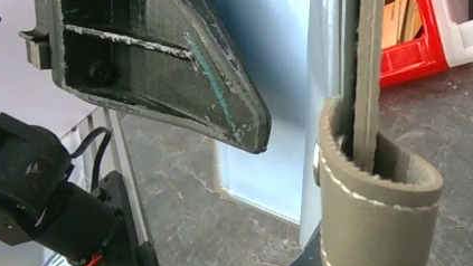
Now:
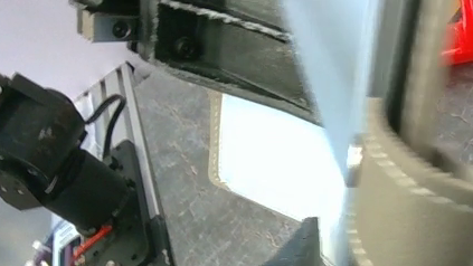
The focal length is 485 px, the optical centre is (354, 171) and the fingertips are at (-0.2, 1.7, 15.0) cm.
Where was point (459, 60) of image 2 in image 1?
[424, 73]
